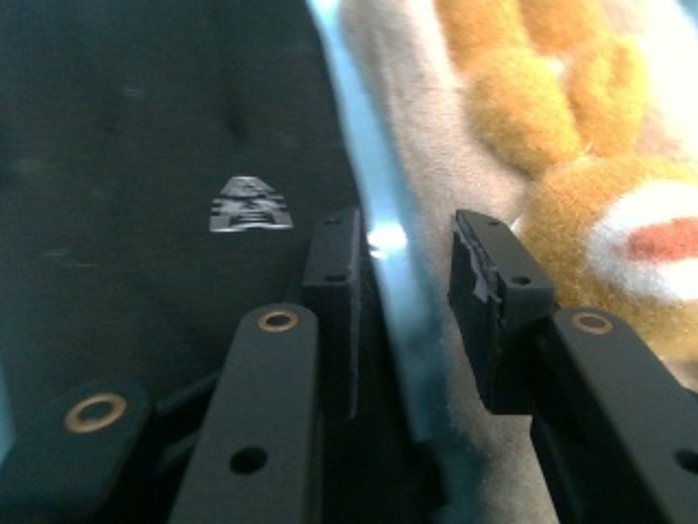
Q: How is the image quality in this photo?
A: Soft and slightly blurry, with bright glare
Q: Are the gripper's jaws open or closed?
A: The gripper is open, with a clear gap between its two jaws.
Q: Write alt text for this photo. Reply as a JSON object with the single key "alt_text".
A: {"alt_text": "Two black gripper jaws over a shiny pale blue edge, with a dark surface on the left and a fuzzy yellow-orange plush toy on beige fabric on the right."}
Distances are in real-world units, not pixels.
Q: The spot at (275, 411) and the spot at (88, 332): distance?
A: ~0.069 m
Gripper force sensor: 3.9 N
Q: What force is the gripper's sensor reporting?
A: The gripper's force sensor reports 3.9 N.
